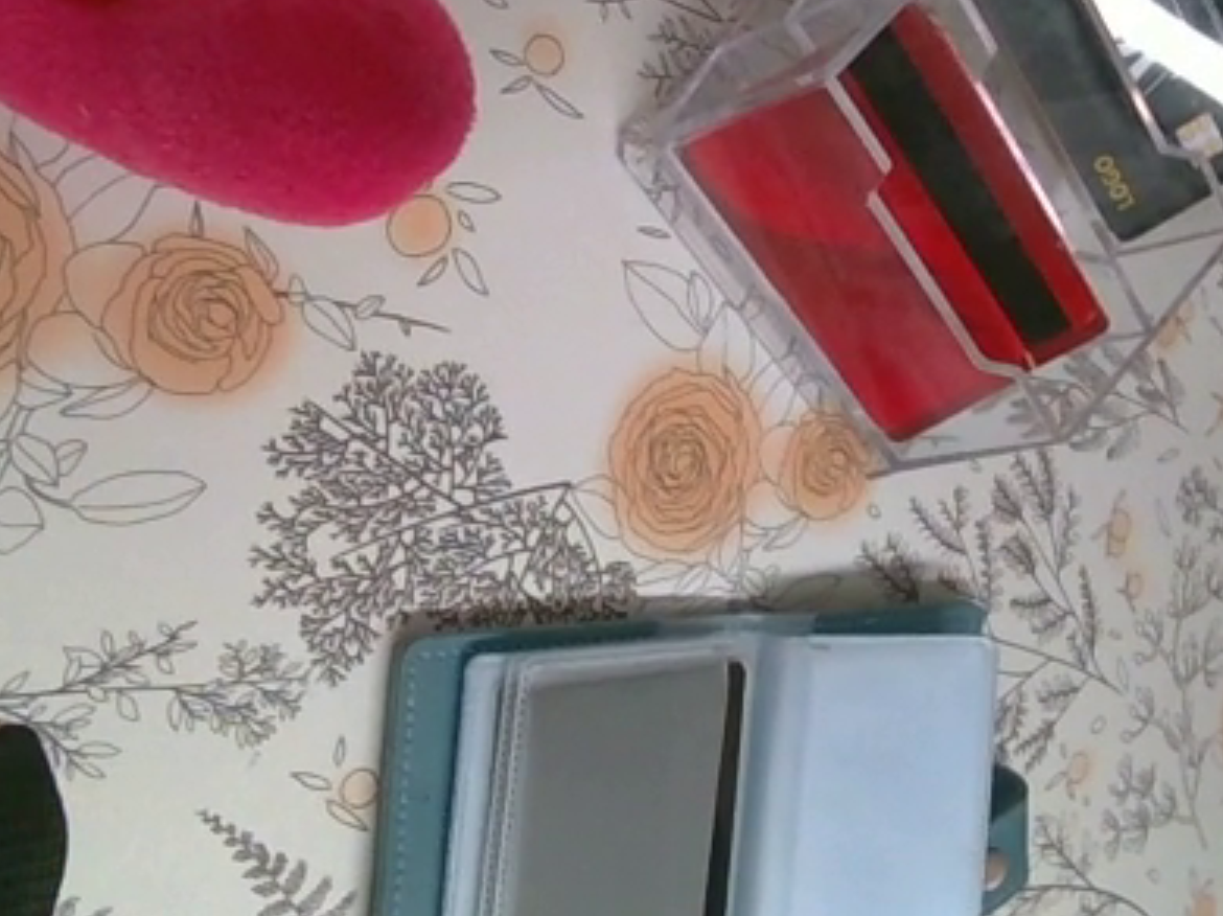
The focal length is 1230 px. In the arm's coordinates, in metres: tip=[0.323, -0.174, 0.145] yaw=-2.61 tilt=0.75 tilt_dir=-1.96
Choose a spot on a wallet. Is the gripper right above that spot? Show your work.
Wallet: at (688, 845)
Going straight down, the gripper lands at: (169, 530)
Gap right in the image ≈ 0.100 m
Gap up in the image ≈ -0.076 m
Image right, in the arm's axes = (cos(yaw), sin(yaw)) = (cos(-2.61), sin(-2.61)) = (-0.862, -0.507)
Image up, in the arm's axes = (-sin(yaw), cos(yaw)) = (0.507, -0.862)
Move = gap right × image right + gap up × image up = 0.100 × (-0.862, -0.507) + (-0.076) × (0.507, -0.862) = (-0.125, 0.015) m
Target = tip + move = (0.323, -0.174) + (-0.125, 0.015) = (0.198, -0.159) m
Distance to move = √((-0.125)² + 0.015²) = 0.126 m
Lined up (within 0.02 m)? 0.126 ≥ 0.02, so no
